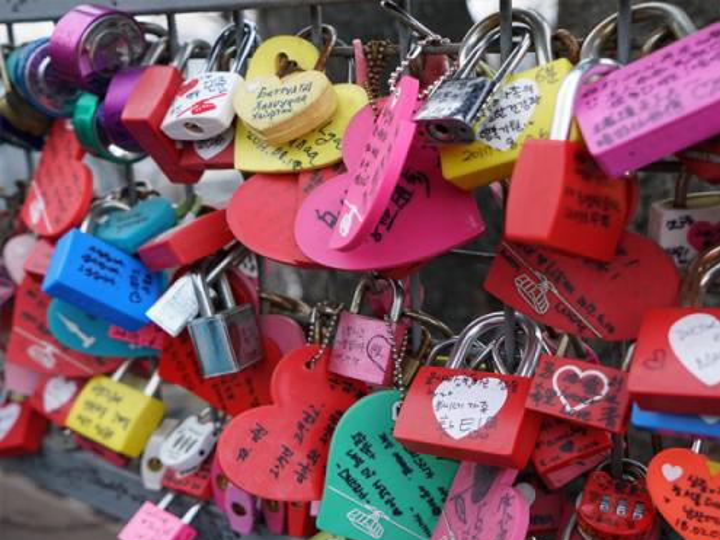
For this image, determine the depth of the orange padlock at pixel 568,187. About 0.424 m from the camera.
For this image, determine the depth of the yellow padlock at pixel 508,109. About 0.458 m from the camera.
For this image, determine the depth of the red heart lock at pixel 585,287. About 0.474 m from the camera.
For this image, determine the depth of the pink heart lock with writing at pixel 402,219. About 0.488 m from the camera.
